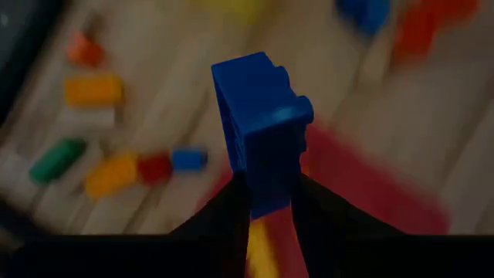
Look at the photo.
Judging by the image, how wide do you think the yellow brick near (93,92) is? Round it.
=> Roughly 4 cm.
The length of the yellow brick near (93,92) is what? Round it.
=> Roughly 7 cm.
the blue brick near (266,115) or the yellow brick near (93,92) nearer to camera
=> The blue brick.
